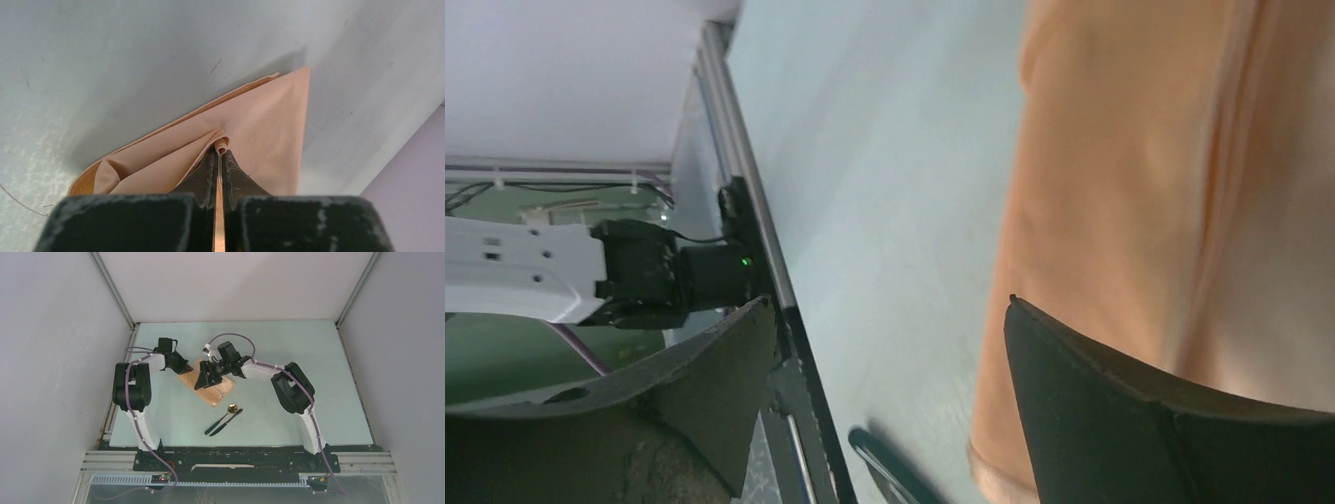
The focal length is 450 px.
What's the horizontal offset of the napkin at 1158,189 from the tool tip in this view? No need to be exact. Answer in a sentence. Compared with the fingertips, the napkin at 1158,189 sits off to the side by 93 millimetres to the right.
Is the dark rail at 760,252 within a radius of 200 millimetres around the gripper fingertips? No.
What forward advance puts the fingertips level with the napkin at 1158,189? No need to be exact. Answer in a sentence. The axial distance from the jaws to the napkin at 1158,189 is 33 millimetres.
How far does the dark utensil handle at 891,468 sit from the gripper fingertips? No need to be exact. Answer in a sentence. Distance from the claw tips to the dark utensil handle at 891,468 is estimated at 178 millimetres.
